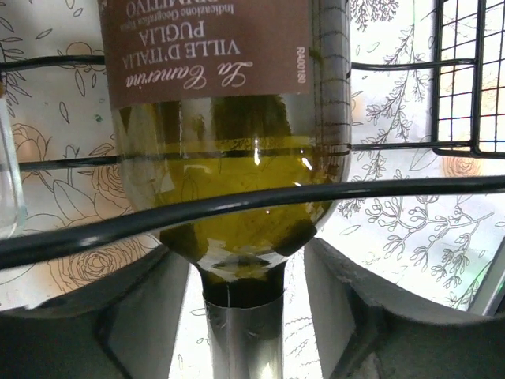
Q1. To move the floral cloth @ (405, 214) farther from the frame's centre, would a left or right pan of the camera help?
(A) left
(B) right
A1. A

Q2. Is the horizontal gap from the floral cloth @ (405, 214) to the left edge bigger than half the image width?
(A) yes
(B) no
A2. A

